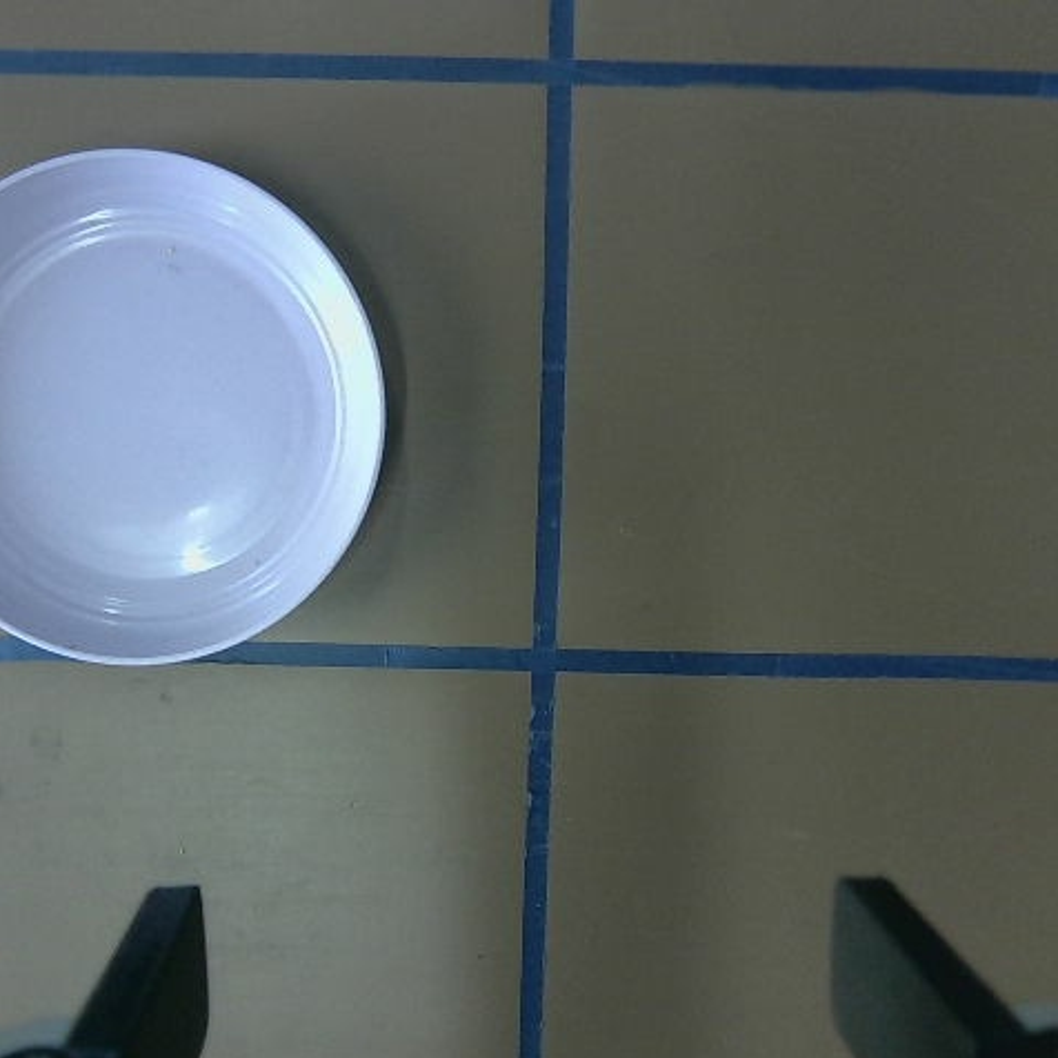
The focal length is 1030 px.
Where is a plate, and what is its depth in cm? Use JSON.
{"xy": [130, 394], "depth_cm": 42.1}
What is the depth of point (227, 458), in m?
0.424
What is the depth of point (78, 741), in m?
0.435
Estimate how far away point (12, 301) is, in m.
0.413
